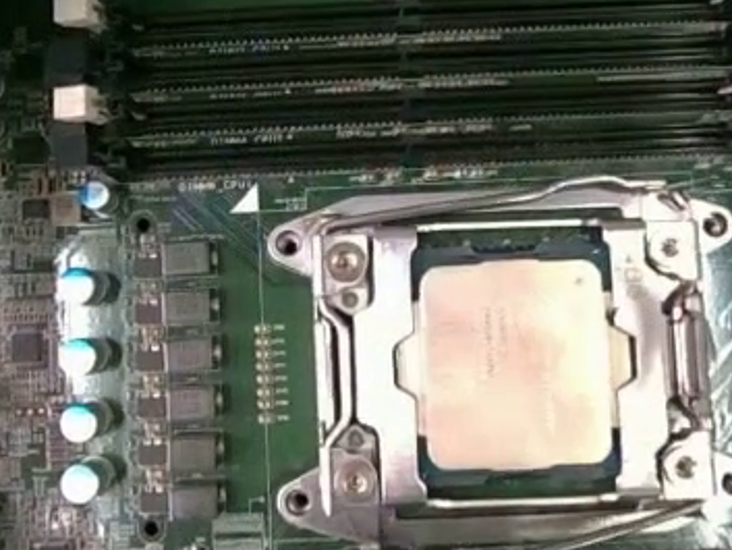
How far from the camera would you say the cpu at (515, 366) is, in millimeters?
172
How far off is the spot at pixel (695, 254) from whoever took this picture, in millimeters?
177
depth from camera for the spot at pixel (621, 495)
(Unit: millimeters)
172
